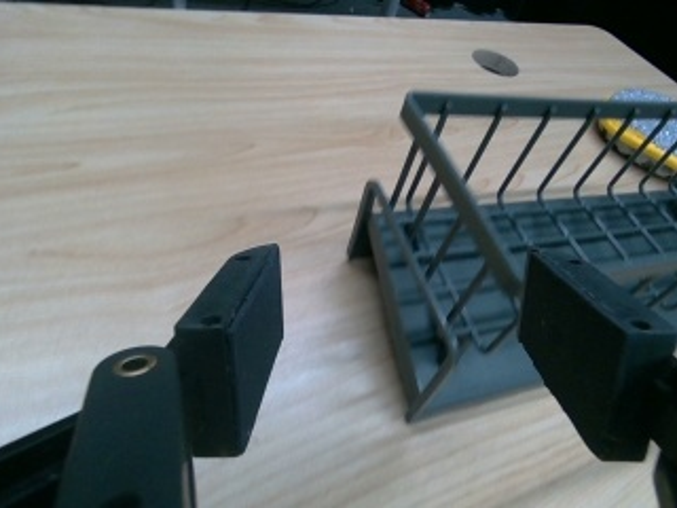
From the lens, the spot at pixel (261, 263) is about 92 millimetres away.
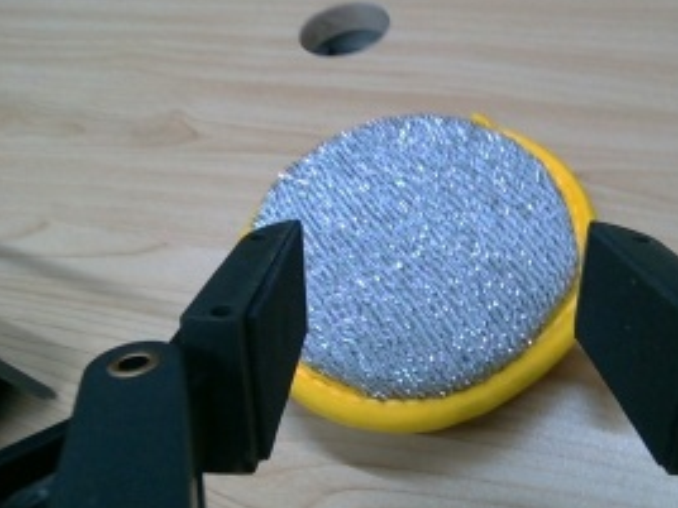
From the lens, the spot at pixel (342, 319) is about 158 millimetres away.
